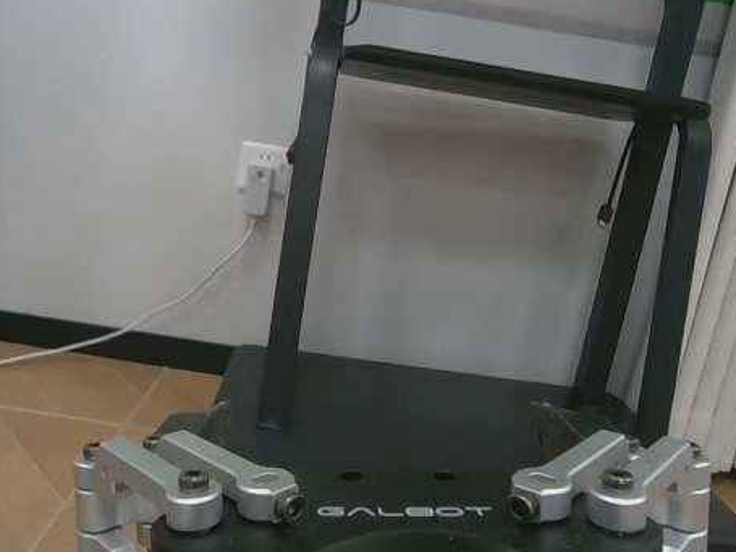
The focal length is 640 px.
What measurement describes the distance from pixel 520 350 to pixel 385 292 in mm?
272

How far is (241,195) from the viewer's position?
1.096m

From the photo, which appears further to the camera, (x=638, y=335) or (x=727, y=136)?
(x=638, y=335)

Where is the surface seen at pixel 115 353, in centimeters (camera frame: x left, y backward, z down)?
(46.2, -114.9, 14.2)

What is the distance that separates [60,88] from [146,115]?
15.1 centimetres

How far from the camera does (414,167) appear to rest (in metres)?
1.090

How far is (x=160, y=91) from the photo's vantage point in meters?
1.053

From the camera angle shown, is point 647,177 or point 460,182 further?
point 460,182

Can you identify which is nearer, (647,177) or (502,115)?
(647,177)

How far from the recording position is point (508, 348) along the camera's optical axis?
1.172m

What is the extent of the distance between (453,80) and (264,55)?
0.380m

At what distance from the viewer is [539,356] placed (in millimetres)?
1176

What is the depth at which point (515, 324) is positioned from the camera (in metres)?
1.161

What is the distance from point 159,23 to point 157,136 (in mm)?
184

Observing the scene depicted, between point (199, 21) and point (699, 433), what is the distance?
1.059 meters

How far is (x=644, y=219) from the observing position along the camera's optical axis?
99.0cm

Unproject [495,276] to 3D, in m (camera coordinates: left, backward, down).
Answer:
(-0.228, -1.139, 0.000)

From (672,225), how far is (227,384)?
2.172 ft

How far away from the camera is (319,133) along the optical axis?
0.806m

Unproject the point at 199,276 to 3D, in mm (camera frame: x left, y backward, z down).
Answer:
(301, -1130, 0)

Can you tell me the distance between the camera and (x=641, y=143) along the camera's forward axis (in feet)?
3.201
